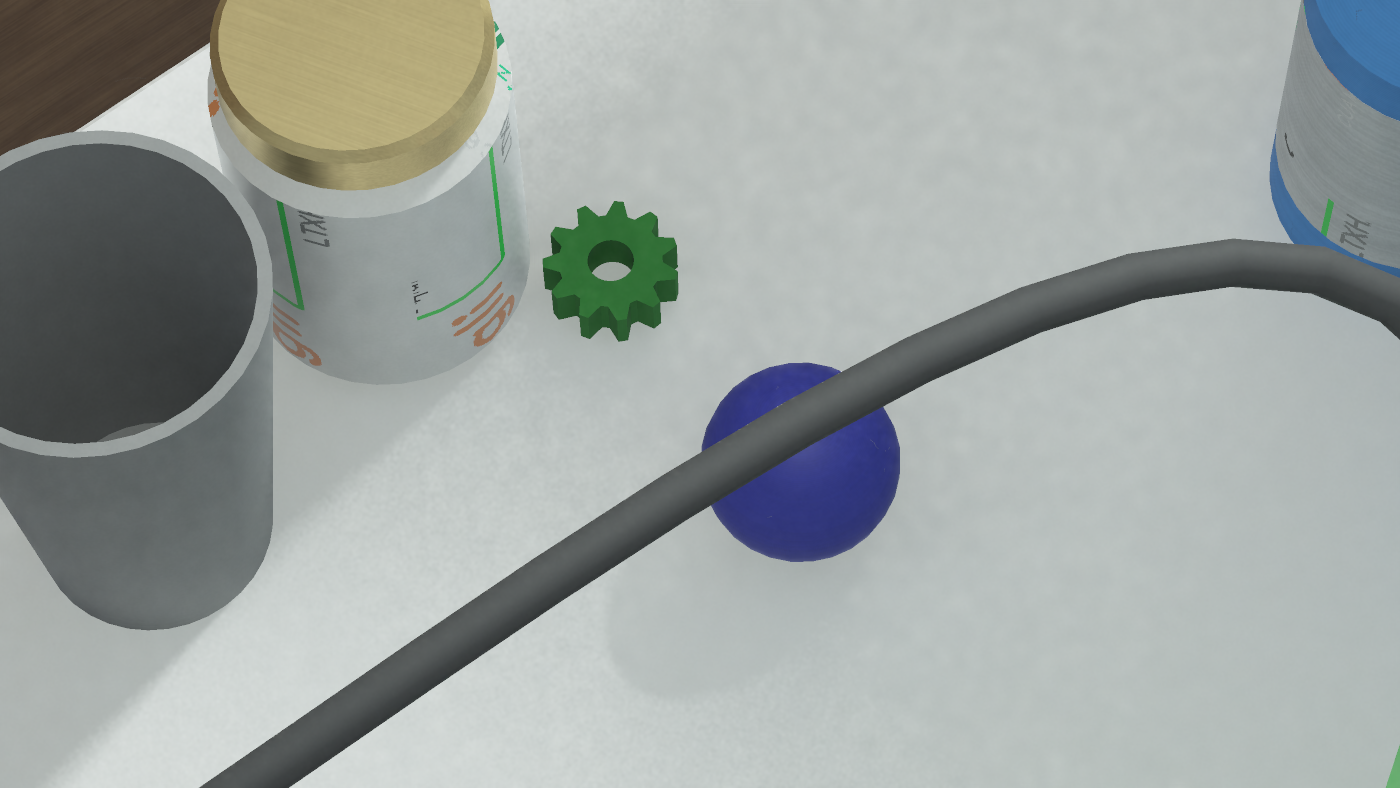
| the cup located at (125, 354) distance from lens | 963 millimetres. |
| the jar located at (376, 176) range from camera | 911 millimetres. |
| distance camera to the gear located at (616, 295) | 992 millimetres. |
| distance between the ball located at (812, 483) and the jar located at (376, 176) | 113 millimetres. |
